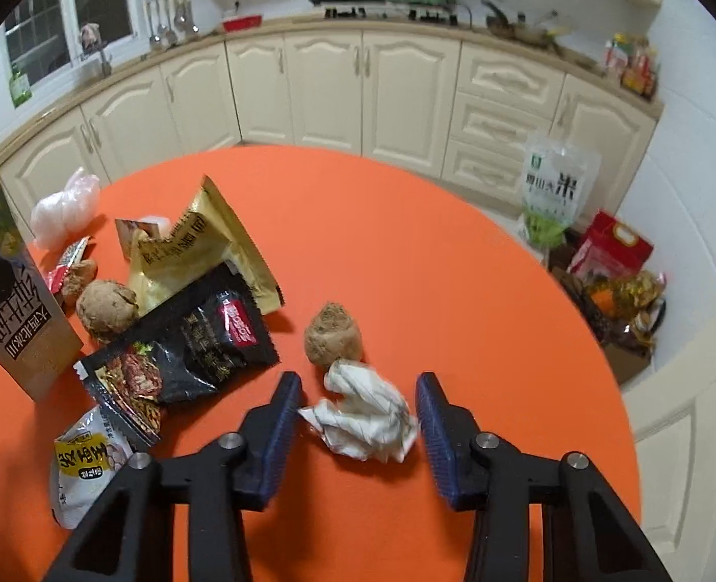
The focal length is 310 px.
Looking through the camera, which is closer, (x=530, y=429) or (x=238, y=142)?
(x=530, y=429)

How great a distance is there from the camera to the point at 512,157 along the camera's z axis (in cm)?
112.9

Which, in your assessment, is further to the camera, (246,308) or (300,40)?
(300,40)

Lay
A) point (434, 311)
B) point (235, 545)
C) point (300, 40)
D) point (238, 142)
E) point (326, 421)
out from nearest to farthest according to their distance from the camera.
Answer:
point (235, 545)
point (326, 421)
point (434, 311)
point (300, 40)
point (238, 142)

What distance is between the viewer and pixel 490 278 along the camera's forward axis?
0.164m

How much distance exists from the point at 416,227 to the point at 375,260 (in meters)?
0.038

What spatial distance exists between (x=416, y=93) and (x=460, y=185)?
475 mm

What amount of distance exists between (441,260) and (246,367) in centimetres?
11.6

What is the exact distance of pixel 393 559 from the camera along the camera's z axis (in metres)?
0.081

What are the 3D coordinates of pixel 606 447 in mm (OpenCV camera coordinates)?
(118, 73, 100)

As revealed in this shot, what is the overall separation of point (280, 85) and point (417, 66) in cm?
72.8

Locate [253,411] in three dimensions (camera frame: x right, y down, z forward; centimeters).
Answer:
(-3.2, 3.7, 8.9)

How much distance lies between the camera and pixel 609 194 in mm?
954

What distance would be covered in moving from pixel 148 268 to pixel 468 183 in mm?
1426

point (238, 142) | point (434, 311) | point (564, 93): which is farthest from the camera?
point (238, 142)

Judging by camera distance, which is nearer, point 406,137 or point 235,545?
point 235,545

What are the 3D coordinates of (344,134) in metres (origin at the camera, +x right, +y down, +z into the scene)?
(-0.065, -0.794, 1.463)

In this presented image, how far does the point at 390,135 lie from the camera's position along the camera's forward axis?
136.0 centimetres

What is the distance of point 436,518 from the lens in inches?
3.61

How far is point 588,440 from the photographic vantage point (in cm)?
10.4

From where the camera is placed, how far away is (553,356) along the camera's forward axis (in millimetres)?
133

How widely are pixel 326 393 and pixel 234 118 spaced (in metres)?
1.966

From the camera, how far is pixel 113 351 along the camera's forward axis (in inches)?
4.33
